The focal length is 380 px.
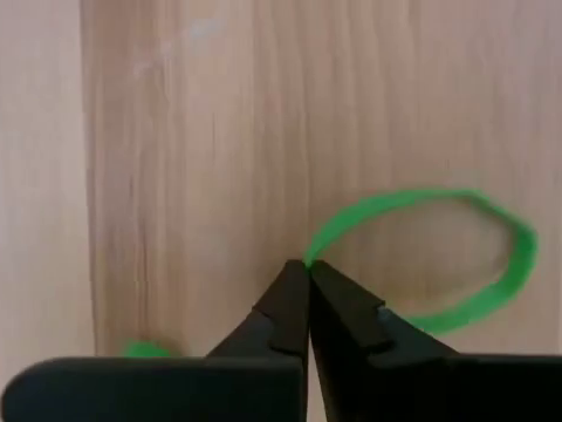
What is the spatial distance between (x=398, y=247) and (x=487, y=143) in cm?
4.0

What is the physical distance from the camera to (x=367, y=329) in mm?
65

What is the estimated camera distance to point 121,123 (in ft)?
0.332

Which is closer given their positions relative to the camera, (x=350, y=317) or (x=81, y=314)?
(x=350, y=317)

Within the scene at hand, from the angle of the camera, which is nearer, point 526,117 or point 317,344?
point 317,344

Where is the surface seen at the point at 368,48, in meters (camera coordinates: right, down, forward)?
(0.024, -0.045, 0.107)

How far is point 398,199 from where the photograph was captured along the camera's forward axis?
0.364 ft

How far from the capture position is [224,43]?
10.3 centimetres

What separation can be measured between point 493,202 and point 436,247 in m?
0.022

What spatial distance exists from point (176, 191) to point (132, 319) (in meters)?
0.038

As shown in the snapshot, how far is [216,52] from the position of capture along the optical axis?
0.103 m

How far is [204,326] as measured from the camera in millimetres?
107

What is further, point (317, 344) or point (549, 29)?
point (549, 29)

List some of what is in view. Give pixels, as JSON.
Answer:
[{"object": "green rubber band", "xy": [440, 264]}]

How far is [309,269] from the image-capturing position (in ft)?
0.319

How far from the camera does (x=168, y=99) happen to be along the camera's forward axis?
0.335 ft

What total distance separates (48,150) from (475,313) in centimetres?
13.1

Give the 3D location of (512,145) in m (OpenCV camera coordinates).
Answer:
(0.068, -0.019, 0.114)
